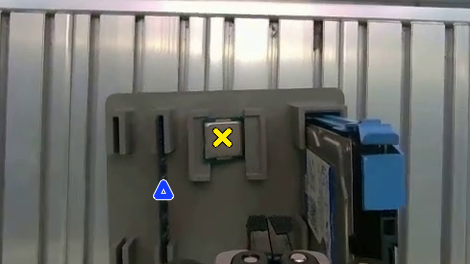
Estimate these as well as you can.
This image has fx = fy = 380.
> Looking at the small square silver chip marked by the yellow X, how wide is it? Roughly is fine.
0.03 m
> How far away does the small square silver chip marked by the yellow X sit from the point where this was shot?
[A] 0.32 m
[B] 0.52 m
[A] 0.32 m
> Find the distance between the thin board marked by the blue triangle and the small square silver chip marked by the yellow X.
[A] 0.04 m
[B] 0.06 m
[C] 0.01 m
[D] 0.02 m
[B] 0.06 m
